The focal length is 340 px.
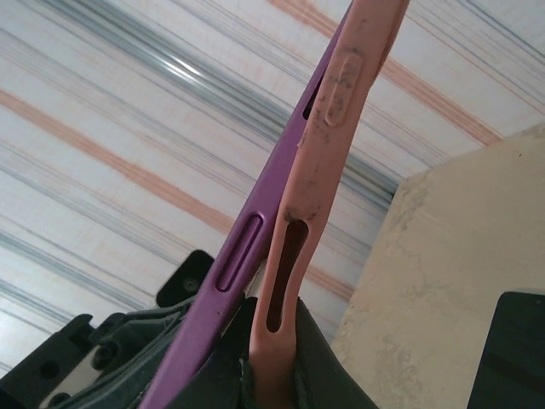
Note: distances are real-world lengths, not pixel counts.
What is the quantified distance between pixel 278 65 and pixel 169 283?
523mm

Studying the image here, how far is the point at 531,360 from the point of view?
29.6 centimetres

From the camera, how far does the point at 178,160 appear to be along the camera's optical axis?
2.334 feet

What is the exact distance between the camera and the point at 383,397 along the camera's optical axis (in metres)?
0.447

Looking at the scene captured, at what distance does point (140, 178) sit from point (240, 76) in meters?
0.296

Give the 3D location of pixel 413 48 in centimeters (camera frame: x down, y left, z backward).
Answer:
(-20.6, -19.2, -44.8)

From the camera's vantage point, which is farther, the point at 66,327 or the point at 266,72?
the point at 266,72

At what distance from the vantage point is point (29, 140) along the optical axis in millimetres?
653

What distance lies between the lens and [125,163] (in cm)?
68.7

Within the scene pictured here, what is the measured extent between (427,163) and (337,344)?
388mm

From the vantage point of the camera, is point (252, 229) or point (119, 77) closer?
point (252, 229)

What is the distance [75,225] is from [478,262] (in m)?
0.680

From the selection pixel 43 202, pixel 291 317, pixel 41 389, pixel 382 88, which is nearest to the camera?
pixel 291 317

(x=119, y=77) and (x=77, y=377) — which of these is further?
(x=119, y=77)

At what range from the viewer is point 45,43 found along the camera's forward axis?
2.272ft

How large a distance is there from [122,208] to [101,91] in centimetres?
25.4

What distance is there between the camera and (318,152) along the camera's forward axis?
6.2 centimetres

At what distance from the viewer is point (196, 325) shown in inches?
2.80

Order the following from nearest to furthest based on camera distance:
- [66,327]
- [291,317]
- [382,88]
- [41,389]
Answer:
[291,317]
[41,389]
[66,327]
[382,88]

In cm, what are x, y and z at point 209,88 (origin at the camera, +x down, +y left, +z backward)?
(-25.2, 13.5, -73.8)

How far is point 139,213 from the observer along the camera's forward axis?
67.6 centimetres

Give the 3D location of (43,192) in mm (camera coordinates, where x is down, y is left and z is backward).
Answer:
(-20, 438, -643)
